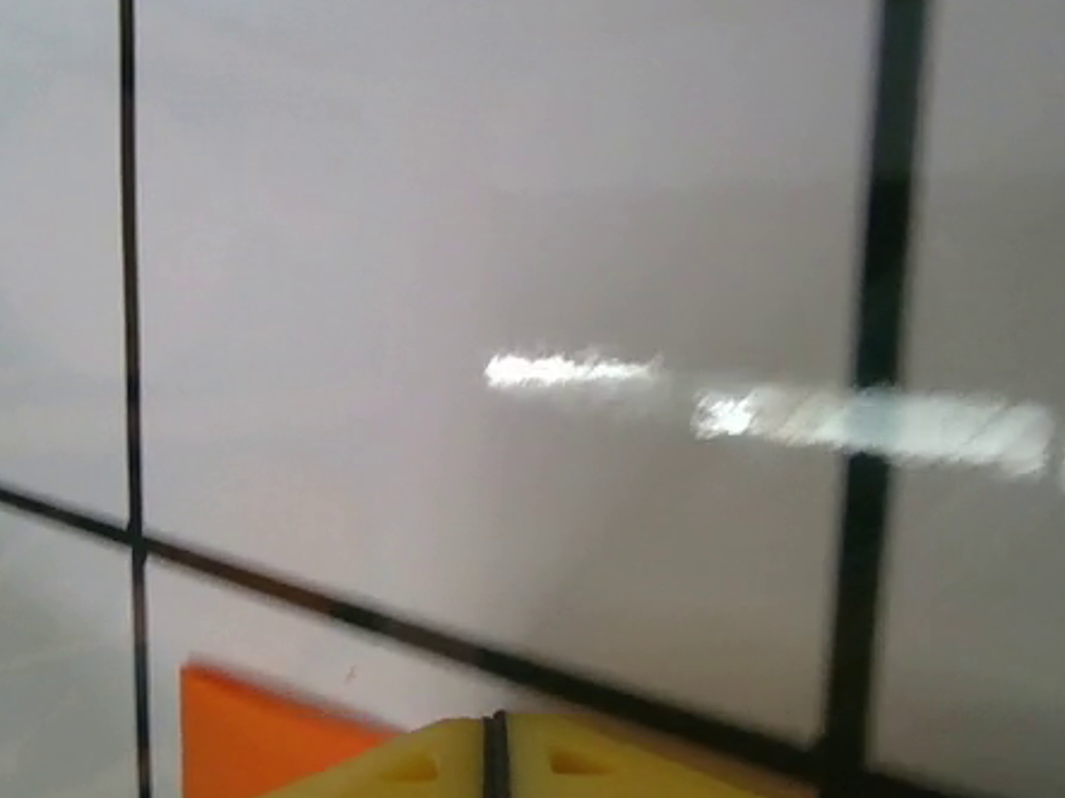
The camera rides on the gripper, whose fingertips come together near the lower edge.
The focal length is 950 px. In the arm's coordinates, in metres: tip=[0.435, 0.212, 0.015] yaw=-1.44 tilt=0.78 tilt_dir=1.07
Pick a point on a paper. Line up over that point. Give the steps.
Paper: pixel (246, 743)
Going straight down, the gripper lands at: (519, 756)
Offset right in the image: about -0.044 m
Offset up in the image: about -0.009 m
Image right, in the arm's axes = (cos(yaw), sin(yaw)) = (cos(-1.44), sin(-1.44)) = (0.130, -0.991)
Image up, in the arm's axes = (-sin(yaw), cos(yaw)) = (0.991, 0.130)
Move = offset right * image right + offset up * image up = -0.044 * (0.130, -0.991) + (-0.009) * (0.991, 0.130) = (-0.015, 0.042) m
New position = tip + move = (0.435, 0.212) + (-0.015, 0.042) = (0.420, 0.254) m
Length of the move = sqrt((-0.015)^2 + 0.042^2) = 0.045 m
Lined up to begin with (within 0.02 m)? 0.045 >= 0.02, so no
